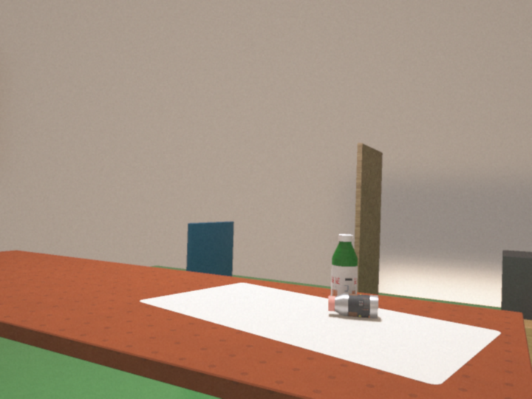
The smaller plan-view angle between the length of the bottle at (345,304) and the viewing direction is 79 deg.
